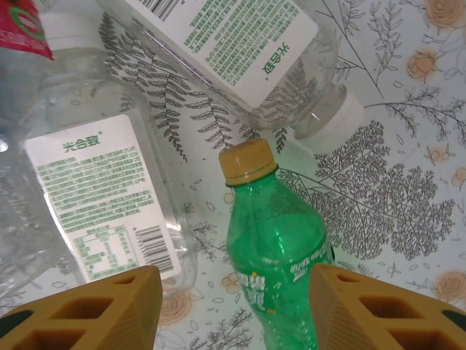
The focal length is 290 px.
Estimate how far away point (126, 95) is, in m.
0.143
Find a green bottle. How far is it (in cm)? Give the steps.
Pixel: (277, 240)
Edge pixels: (232, 262), (325, 229)
Span in the image = sqrt((325 - 232)**2 + (262 - 229)**2) = 99 px
Real span ~ 5.6 cm
Distance = focal length * real span / span in the image = 290 * 5.6 / 99 = 16.4 cm
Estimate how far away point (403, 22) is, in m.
0.189
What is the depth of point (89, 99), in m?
0.138
